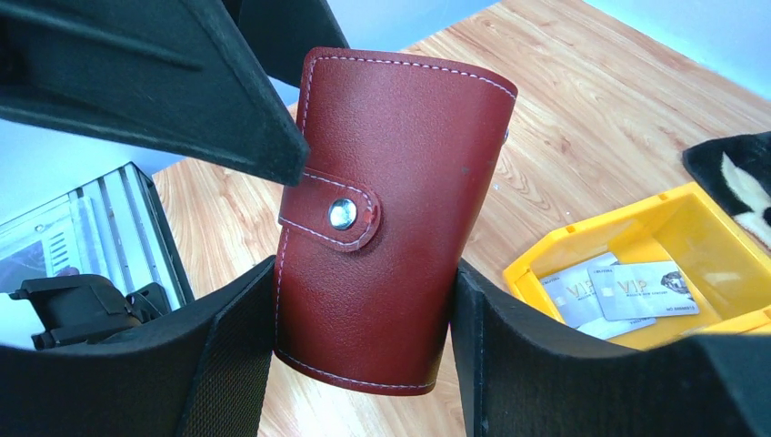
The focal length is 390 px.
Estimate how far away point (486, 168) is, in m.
0.127
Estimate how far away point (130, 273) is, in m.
0.451
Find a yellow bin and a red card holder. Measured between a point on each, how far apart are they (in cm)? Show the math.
Yellow bin: at (673, 227), depth: about 36.6 cm
Red card holder: at (405, 114), depth: about 11.7 cm
Offset in the image plane: about 27.2 cm
Depth offset = 36.6 - 11.7 = 24.9 cm
Straight-line distance = sqrt(offset in the image plane^2 + depth offset^2) = sqrt(27.2^2 + 24.9^2) = 36.9 cm
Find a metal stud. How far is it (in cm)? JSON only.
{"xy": [344, 207], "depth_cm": 11.5}
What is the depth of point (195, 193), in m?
0.504
